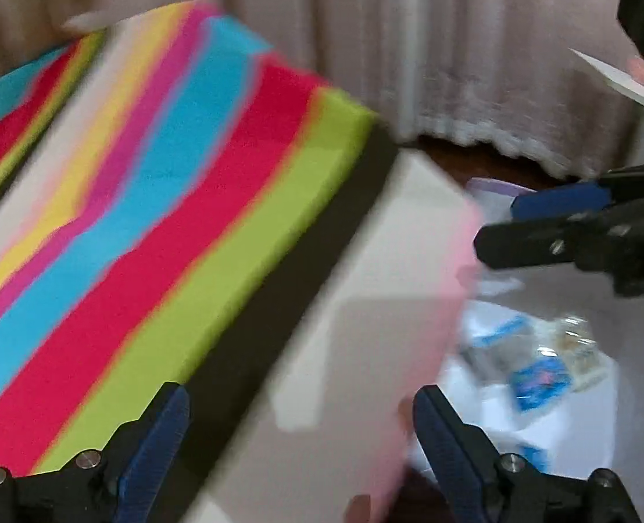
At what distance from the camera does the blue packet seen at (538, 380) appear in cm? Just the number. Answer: 27.4
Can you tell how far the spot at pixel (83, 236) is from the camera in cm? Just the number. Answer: 25.3
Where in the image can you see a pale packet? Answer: (582, 357)
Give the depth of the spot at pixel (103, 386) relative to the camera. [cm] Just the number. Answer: 16.1
